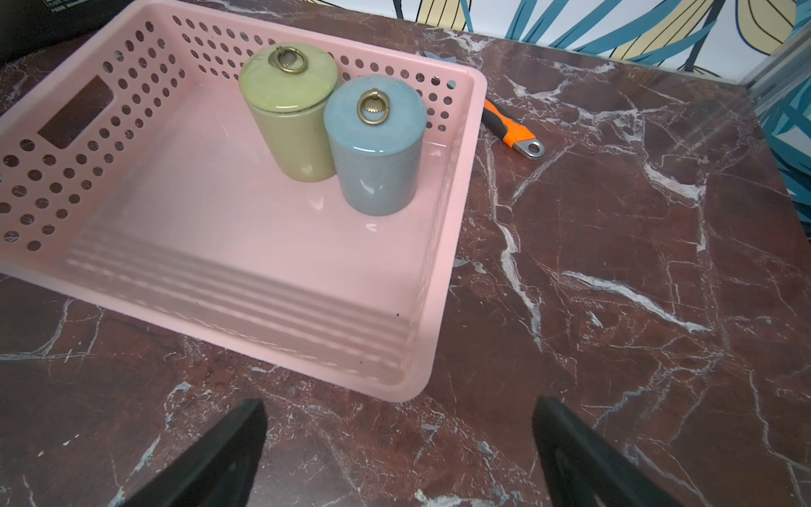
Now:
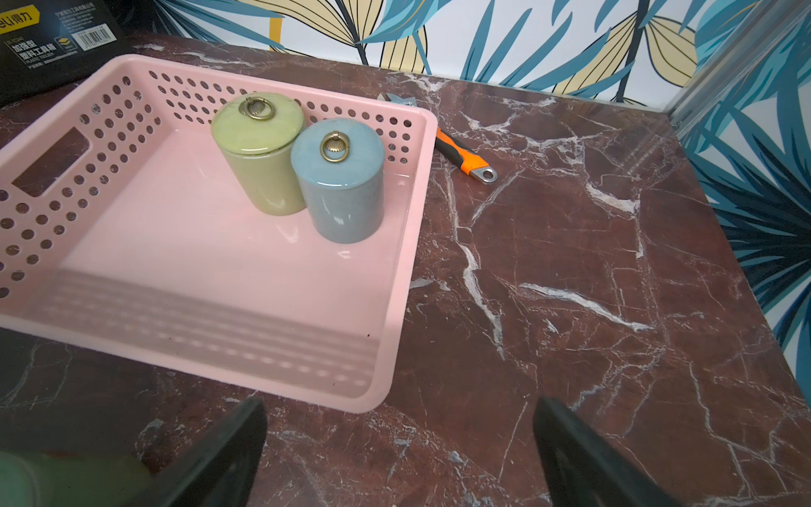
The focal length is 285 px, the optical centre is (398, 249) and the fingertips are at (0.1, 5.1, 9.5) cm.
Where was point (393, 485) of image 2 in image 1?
[419, 469]
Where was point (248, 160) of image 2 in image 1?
[277, 118]
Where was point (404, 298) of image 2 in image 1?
[446, 282]
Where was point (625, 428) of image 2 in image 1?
[671, 434]
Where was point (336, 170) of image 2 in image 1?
[374, 133]
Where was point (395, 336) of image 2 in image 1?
[436, 323]
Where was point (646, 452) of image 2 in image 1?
[692, 462]
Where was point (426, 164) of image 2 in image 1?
[473, 132]
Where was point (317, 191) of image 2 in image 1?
[351, 156]
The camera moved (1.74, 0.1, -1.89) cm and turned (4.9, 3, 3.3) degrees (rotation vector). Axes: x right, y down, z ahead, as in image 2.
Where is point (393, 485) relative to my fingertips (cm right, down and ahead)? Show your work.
In image 1: (419, 469)
Lens distortion: small
With the camera's turn undone = (419, 469) rotated by (-4.9, -3, -3.3) degrees = (419, 508)
Shift in x = 419 - 393 = 26 px
Pixels from centre = 419 - 398 = 21 px
Depth = (focal length * move right - pixels from centre * move ahead) / shift = (285 * 1.74 - 21 * (-1.89)) / 26 = (495.9 - (-39.69)) / 26 = 535.59 / 26 = 20.6 cm
Right of the camera ≈ -0.4 cm
Down from the camera ≈ 15.9 cm
From the fingertips = (right, down, depth) - fingertips = (-0.4, 15.9, 20.6) - (0.1, 5.1, 9.5) = (-0.5, 10.8, 11.1) cm
Would closing now pinch that exact spot? no
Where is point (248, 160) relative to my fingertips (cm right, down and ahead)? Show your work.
In image 1: (277, 118)
Lens distortion: small
With the camera's turn undone = (277, 118) rotated by (-4.9, -3, -3.3) degrees = (257, 151)
Shift in x = 257 - 248 = 9 px, too small to triangulate
Depth ≈ 24.5 cm
Right of the camera ≈ -12.9 cm
Down from the camera ≈ -7.2 cm
From the fingertips = (right, down, depth) - fingertips = (-12.9, -7.2, 24.5) - (0.1, 5.1, 9.5) = (-13.0, -12.3, 15.0) cm
Would closing now pinch that exact spot? no
